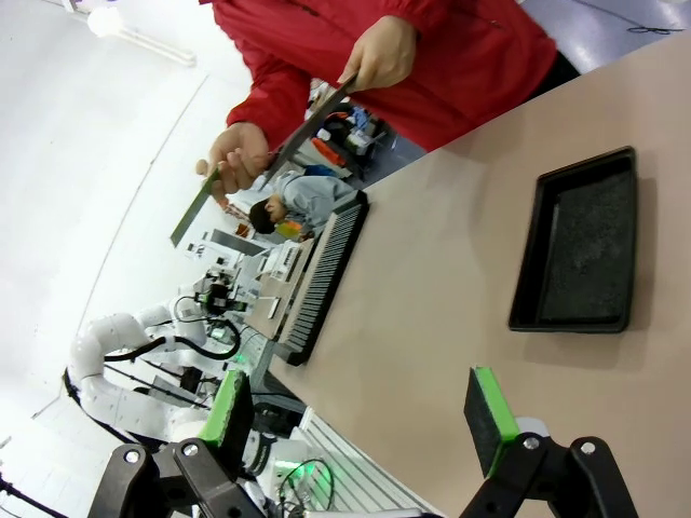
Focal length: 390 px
Input: Looking at this photo, what's the depth of the point at column 456, row 50? Give it in meters.
Output: Around 0.580 m.
Input: Give me the range from the camera to the point at column 571, row 316. Give it in meters.
Output: Around 0.319 m.
Input: Find the depth of the point at column 568, row 39. Give it in meters.
Output: Around 1.766 m.
Input: which one closer to camera, the point at column 637, row 57 or the point at column 623, row 302?
Output: The point at column 623, row 302.
Input: How far does the point at column 109, row 281 lie from the point of view of this shot? Give it in meters.
Output: Around 4.569 m.
Input: Estimate how far from the lens the point at column 242, row 344 is. Give it in meters.
Output: Around 2.636 m.
Input: Taking depth into account, what's the distance between the point at column 637, row 57 and the point at column 109, row 281? Give it in meters.
Output: Around 5.561 m.
